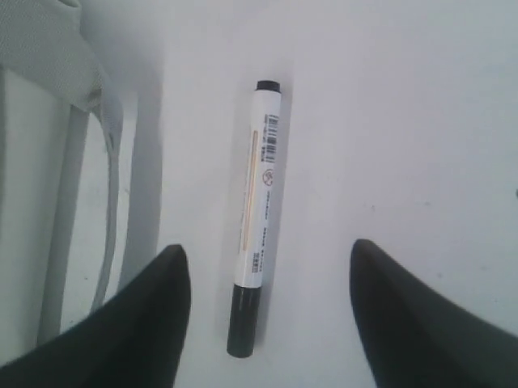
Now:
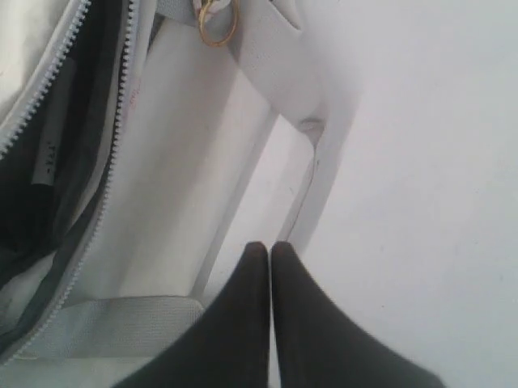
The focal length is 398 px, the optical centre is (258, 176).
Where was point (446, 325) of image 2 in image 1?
[331, 272]
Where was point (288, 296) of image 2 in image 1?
on the gripper
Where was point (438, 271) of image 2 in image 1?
[302, 213]
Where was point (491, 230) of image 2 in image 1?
[338, 149]
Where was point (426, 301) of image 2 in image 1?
[301, 253]
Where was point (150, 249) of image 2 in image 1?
out of view
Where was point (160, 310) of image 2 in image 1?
out of view
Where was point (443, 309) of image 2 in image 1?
[321, 255]
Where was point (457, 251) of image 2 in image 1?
[313, 184]
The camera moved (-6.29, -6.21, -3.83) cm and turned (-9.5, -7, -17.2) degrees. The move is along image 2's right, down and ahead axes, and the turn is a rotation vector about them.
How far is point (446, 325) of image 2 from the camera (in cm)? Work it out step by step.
Match in image 1: (331, 272)
Lens distortion: small
Corrected for the turn = (331, 272) rotated by (9.5, 7, 17.2) degrees = (357, 231)
Disparity in y = 231 - 325 = -94 px
Pixels from centre = 231 - 176 = 55 px
Depth = (focal length * move down - pixels from centre * move ahead) / disparity = (398 * (-6.21) - 55 * (-3.83)) / (-94) = (-2471.58 - (-210.65)) / (-94) = -2260.93 / (-94) = 24.1 cm
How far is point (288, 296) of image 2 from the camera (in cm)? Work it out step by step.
Match in image 1: it moves with the camera, so can't triangulate
Depth ~ 8.7 cm
